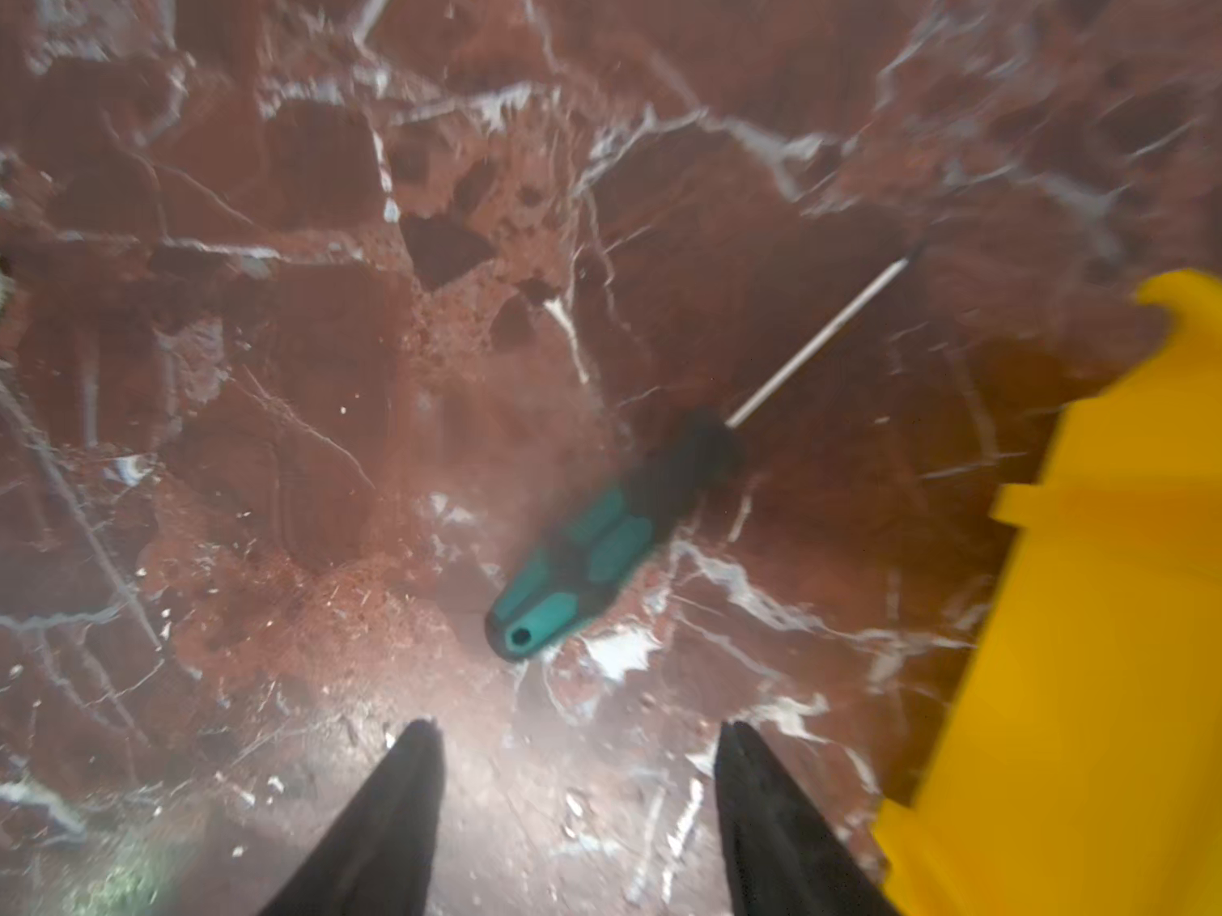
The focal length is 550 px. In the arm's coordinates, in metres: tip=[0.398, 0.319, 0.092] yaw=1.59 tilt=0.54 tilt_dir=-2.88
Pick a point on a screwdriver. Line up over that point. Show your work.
Screwdriver: at (578, 566)
Where the gripper would land: (602, 622)
Error right in the picture ~ -0.004 m
Error up in the picture ~ 0.020 m
Picture right, in the arm's axes = (cos(yaw), sin(yaw)) = (cos(1.59), sin(1.59)) = (-0.019, 1.000)
Picture up, in the arm's axes = (-sin(yaw), cos(yaw)) = (-1.000, -0.019)
Move = error right * picture right + error up * picture up = -0.004 * (-0.019, 1.000) + 0.020 * (-1.000, -0.019) = (-0.020, -0.004) m
Goal = tip + move = (0.398, 0.319) + (-0.020, -0.004) = (0.378, 0.315) m
Length of the move = sqrt((-0.020)**2 + (-0.004)**2) = 0.02040 m
Lined up before the move (within 0.02 m)? 0.02040 >= 0.02, so no
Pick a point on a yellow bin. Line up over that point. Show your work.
Yellow bin: at (1150, 772)
Where the gripper would land: (602, 622)
Error right in the picture ~ 0.101 m
Error up in the picture ~ -0.005 m
Picture right, in the arm's axes = (cos(yaw), sin(yaw)) = (cos(1.59), sin(1.59)) = (-0.019, 1.000)
Picture up, in the arm's axes = (-sin(yaw), cos(yaw)) = (-1.000, -0.019)
Move = error right * picture right + error up * picture up = 0.101 * (-0.019, 1.000) + (-0.005) * (-1.000, -0.019) = (0.003, 0.101) m
Goal = tip + move = (0.398, 0.319) + (0.003, 0.101) = (0.401, 0.420) m
Length of the move = sqrt(0.003**2 + 0.101**2) = 0.101 m
Lined up before the move (within 0.02 m)? 0.101 >= 0.02, so no
